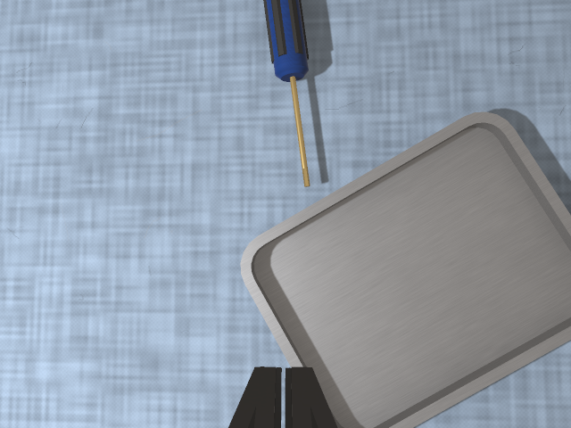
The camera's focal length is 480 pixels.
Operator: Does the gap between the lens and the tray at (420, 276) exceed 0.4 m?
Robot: No.
